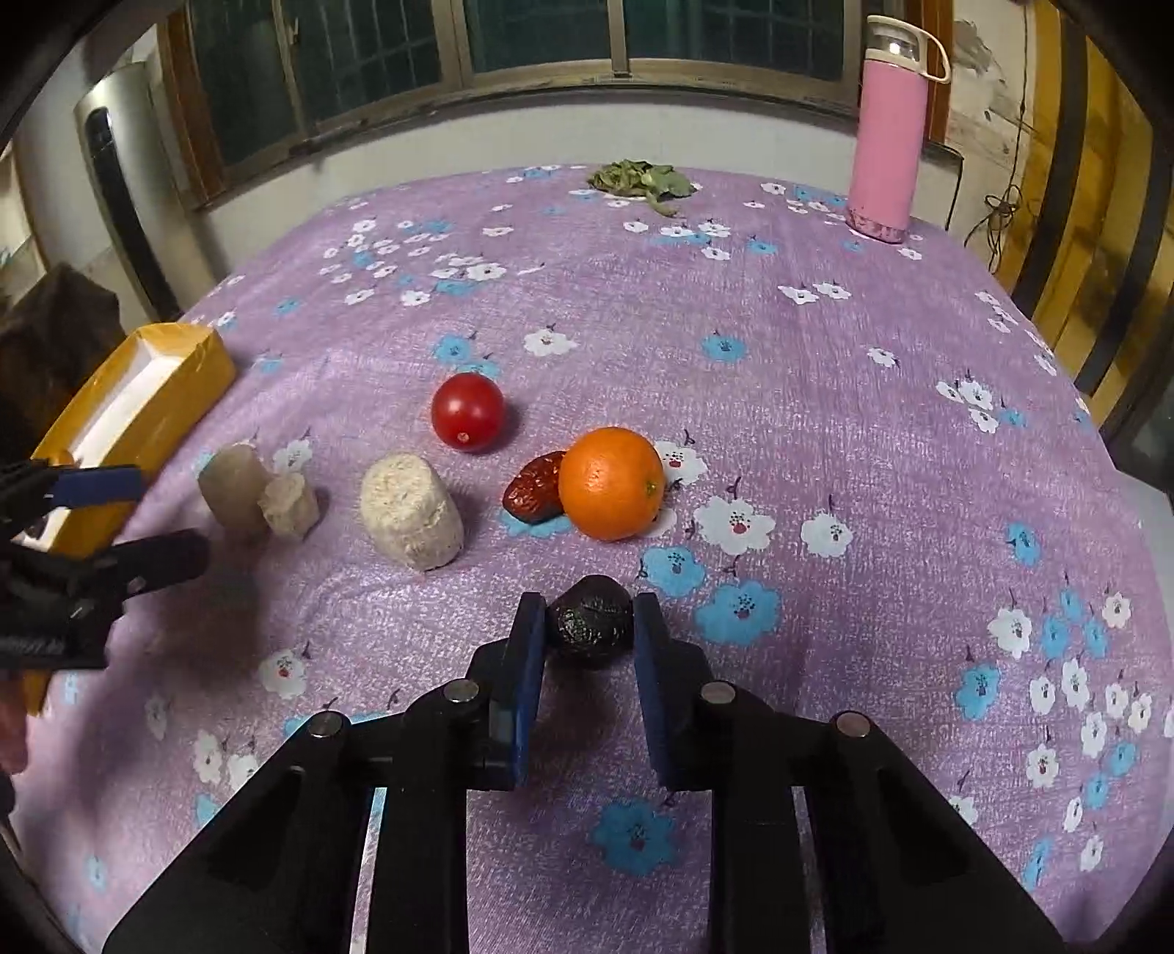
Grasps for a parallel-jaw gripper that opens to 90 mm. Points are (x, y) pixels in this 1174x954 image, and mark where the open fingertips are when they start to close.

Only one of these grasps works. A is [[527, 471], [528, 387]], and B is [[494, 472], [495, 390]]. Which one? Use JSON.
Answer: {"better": "B", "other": "slips"}

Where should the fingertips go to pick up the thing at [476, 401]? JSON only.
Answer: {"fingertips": [[415, 453], [534, 409]]}

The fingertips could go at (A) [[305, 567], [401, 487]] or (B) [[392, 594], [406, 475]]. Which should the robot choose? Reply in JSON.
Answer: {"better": "B", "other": "finger_hits_object"}

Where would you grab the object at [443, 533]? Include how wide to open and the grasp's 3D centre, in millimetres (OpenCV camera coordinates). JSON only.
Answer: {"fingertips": [[360, 569], [479, 488]], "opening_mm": 51, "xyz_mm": [-56, 13, 147]}

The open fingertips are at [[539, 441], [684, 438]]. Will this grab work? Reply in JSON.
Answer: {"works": false, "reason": "misses"}

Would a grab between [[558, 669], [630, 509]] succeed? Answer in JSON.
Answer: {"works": false, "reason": "finger_hits_object"}

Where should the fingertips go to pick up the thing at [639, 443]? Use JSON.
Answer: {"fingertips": [[533, 507], [695, 502]]}

